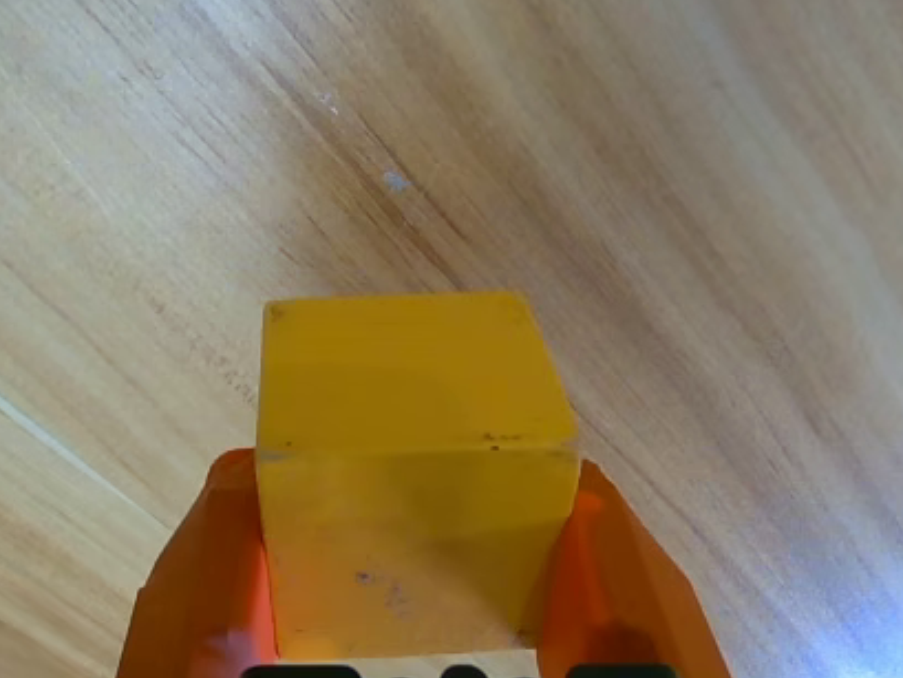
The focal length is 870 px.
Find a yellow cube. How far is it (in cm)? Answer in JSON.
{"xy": [418, 431], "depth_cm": 11.2}
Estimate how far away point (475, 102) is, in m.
0.157
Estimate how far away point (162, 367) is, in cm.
19.0
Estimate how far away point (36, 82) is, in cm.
15.6
